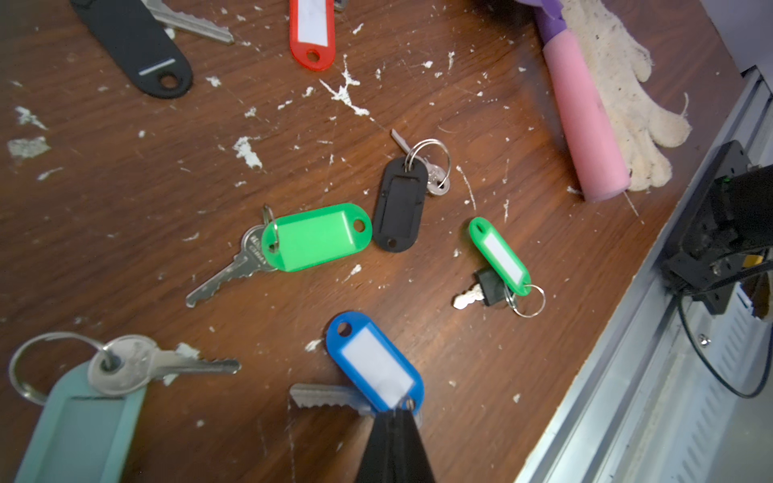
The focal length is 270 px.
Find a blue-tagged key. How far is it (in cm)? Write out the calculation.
Position in the image: (360, 349)
Opposite edges: (334, 318), (417, 413)
Size in the image = sqrt((417 - 334)**2 + (413 - 318)**2) = 126 px
Real size ~ 5.2 cm
Distance = focal length * real size / size in the image = 270 * 5.2 / 126 = 11.1 cm
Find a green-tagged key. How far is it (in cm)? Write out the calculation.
Position in the image: (315, 237)
Opposite edges: (262, 249), (371, 225)
Size in the image = sqrt((371 - 262)**2 + (249 - 225)**2) = 112 px
Real size ~ 4.9 cm
Distance = focal length * real size / size in the image = 270 * 4.9 / 112 = 11.8 cm
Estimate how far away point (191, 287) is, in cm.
10.5
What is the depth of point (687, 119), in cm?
28.6
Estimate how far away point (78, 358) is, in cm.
9.0
